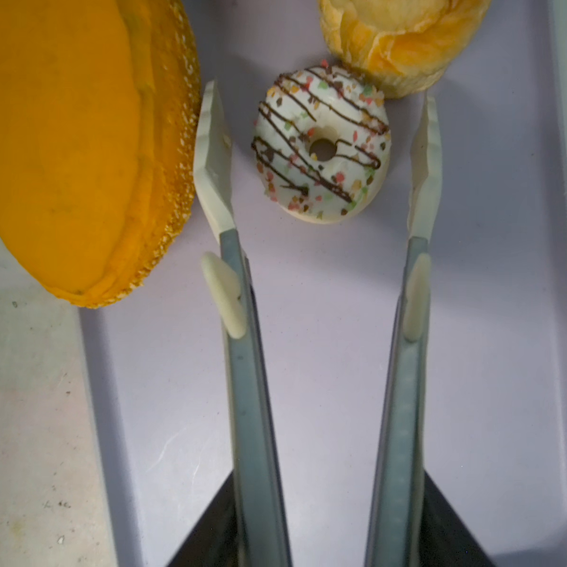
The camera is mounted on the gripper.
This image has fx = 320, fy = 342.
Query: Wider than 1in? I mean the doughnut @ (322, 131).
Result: Yes
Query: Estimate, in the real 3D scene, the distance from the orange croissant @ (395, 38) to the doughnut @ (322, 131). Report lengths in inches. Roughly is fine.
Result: 2in
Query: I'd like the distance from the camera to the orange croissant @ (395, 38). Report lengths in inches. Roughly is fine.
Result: 6in
